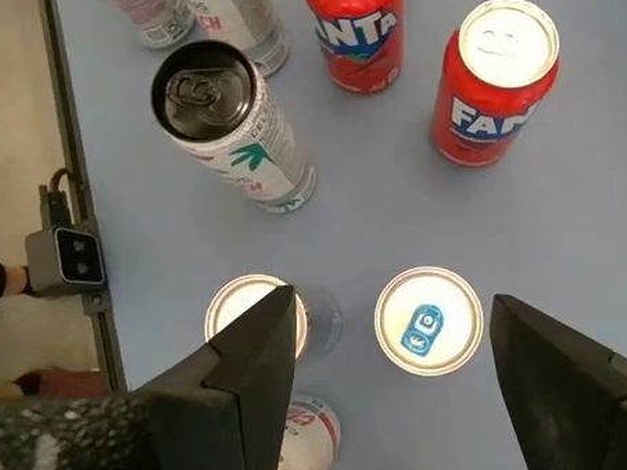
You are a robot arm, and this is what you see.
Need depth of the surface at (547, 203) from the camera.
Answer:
0.336 meters.
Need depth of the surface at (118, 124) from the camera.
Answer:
0.417 meters.
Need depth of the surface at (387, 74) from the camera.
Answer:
0.352 meters.
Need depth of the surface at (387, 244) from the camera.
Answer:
0.353 meters.
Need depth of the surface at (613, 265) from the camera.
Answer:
0.320 meters.
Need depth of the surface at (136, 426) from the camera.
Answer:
0.040 meters.
